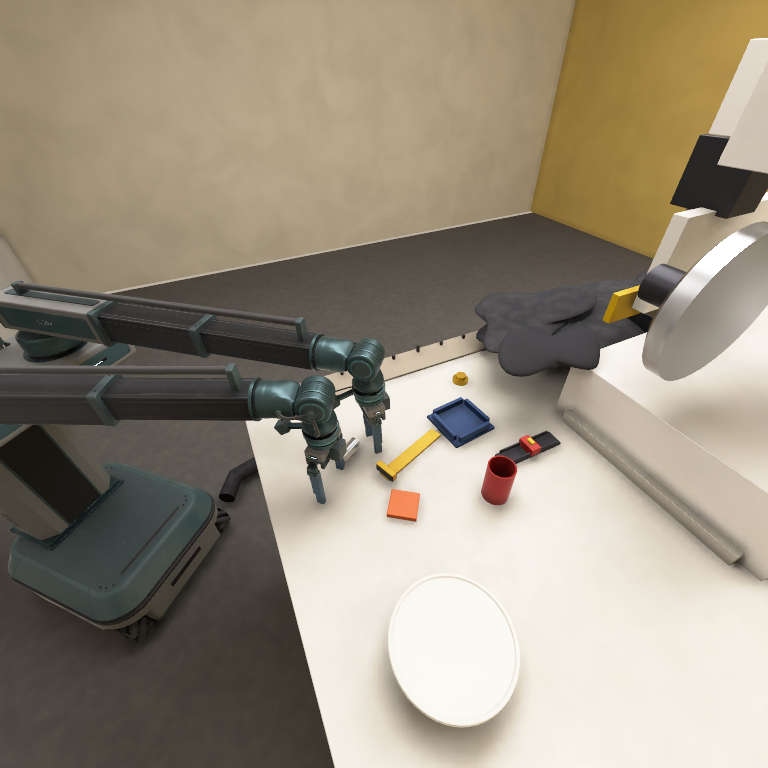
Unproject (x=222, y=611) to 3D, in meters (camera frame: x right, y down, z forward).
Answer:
(-0.562, 0.792, 1.321)

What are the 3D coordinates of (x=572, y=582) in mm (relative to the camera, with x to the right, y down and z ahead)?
(327, 345, 659)

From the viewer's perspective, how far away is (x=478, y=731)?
516mm

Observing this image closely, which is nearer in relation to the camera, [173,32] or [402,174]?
[173,32]

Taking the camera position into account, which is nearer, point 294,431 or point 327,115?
point 294,431

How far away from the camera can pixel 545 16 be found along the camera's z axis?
3.42 meters

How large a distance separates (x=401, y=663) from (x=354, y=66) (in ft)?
12.69

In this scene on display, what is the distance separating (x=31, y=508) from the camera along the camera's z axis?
3.793ft

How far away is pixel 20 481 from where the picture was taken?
43.80 inches

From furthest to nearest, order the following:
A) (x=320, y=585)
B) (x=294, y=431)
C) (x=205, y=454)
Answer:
(x=205, y=454) > (x=294, y=431) > (x=320, y=585)

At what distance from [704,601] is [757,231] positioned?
58.5 cm

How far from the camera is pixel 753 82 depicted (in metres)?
0.68

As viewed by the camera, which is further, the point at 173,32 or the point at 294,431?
the point at 173,32

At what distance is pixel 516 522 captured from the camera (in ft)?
2.45

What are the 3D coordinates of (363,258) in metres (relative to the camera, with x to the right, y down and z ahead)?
(-0.197, -1.205, 3.644)

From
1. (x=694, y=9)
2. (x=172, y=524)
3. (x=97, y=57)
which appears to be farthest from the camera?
(x=694, y=9)

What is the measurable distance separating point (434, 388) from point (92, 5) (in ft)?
10.68

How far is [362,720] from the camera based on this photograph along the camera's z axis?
1.730ft

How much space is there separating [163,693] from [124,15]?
11.845 ft

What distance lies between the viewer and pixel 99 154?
8.883ft

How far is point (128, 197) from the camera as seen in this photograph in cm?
291.8

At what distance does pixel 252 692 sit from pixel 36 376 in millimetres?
1082

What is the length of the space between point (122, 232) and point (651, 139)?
14.596ft
